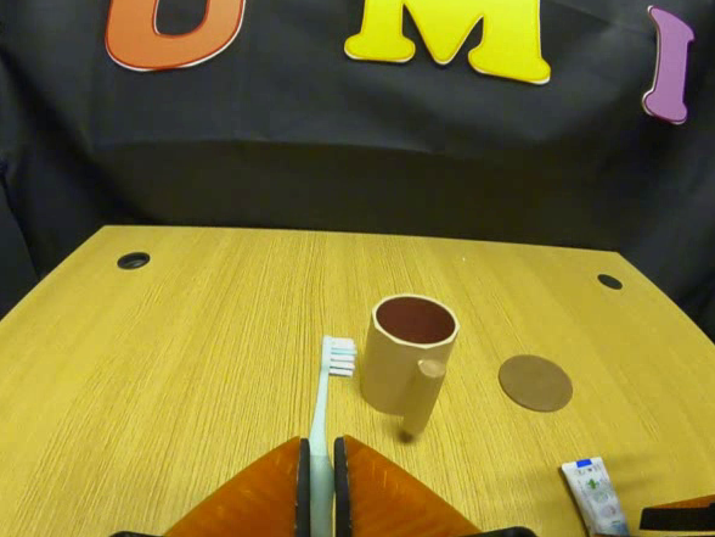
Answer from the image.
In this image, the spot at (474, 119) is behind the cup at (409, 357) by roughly 0.282 m.
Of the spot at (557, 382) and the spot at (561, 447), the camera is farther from the spot at (557, 382).
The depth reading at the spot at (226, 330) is 0.419 m.
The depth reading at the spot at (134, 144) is 0.554 m.
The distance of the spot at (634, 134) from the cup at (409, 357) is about 0.665 m.
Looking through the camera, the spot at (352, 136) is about 0.586 m away.
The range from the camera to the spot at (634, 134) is 0.557 m.
